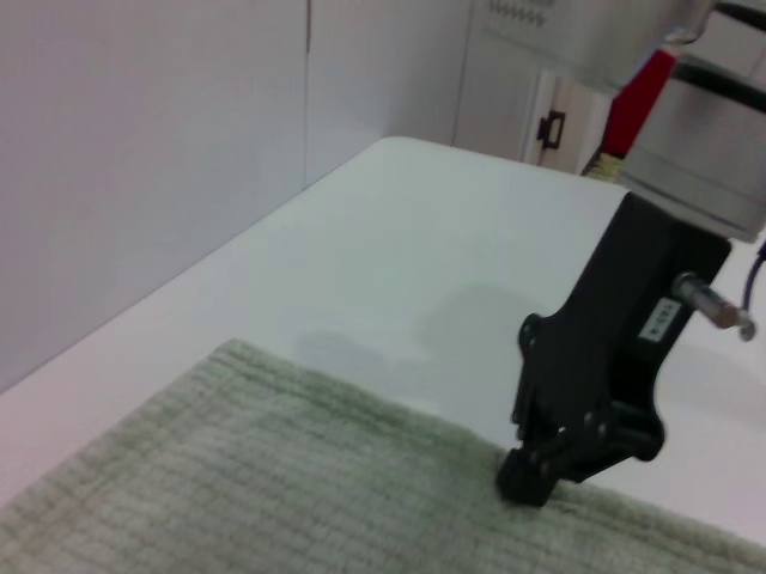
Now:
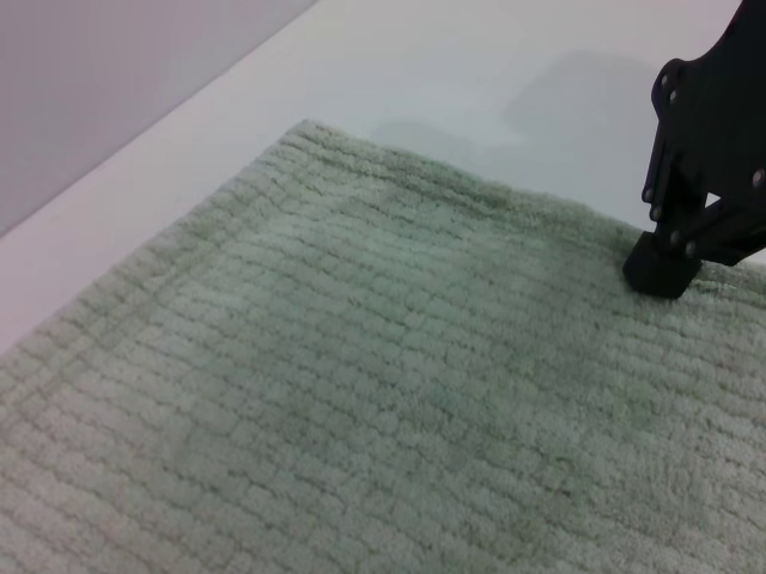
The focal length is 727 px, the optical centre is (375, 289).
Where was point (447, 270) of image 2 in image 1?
[350, 485]
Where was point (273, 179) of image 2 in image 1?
[200, 393]
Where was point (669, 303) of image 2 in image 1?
[536, 521]
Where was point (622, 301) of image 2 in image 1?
[498, 519]
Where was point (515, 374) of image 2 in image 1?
out of view
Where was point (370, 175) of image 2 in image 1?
[287, 392]
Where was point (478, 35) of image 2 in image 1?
[386, 270]
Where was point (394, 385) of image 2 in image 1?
out of view
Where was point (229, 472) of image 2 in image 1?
out of view
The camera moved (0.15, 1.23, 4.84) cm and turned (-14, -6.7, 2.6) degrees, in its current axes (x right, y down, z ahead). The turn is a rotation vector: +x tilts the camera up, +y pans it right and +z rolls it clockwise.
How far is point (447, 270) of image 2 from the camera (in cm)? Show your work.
Match in image 1: (350, 485)
Lens distortion: small
With the camera's turn undone = (350, 485) rotated by (14, 6.7, -2.6) degrees = (440, 302)
Parallax in y = 302 - 270 = 32 px
Pixels from centre = 302 - 289 = 13 px
Depth = (focal length · move down - pixels from centre · move ahead) / parallax = (727 · 1.23 - 13 · 4.84) / 32 = (894.21 - 62.92) / 32 = 831.29 / 32 = 26.0 cm
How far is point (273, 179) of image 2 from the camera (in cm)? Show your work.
Match in image 1: (200, 393)
Lens distortion: small
With the camera's turn undone = (200, 393) rotated by (14, 6.7, -2.6) degrees = (290, 220)
Parallax in y = 220 - 179 = 41 px
Pixels from centre = 220 - 289 = -69 px
Depth = (focal length · move down - pixels from centre · move ahead) / parallax = (727 · 1.23 - (-69) · 4.84) / 41 = (894.21 - (-333.96)) / 41 = 1228.17 / 41 = 30.0 cm
